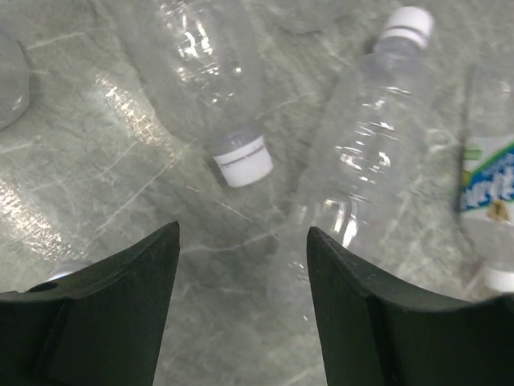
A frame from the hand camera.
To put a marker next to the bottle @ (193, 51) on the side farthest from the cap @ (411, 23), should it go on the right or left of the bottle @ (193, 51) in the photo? Left.
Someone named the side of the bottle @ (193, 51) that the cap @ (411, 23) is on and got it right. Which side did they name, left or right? Right.
